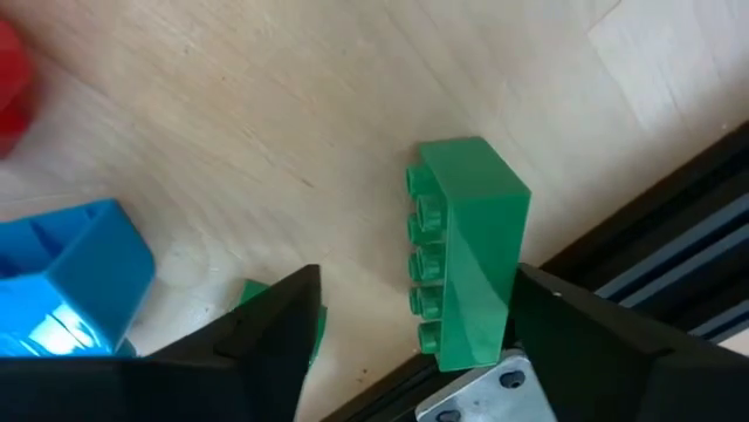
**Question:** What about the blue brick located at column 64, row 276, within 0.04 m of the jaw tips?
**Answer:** no

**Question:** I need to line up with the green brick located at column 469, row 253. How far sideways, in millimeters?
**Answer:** right by 13 mm

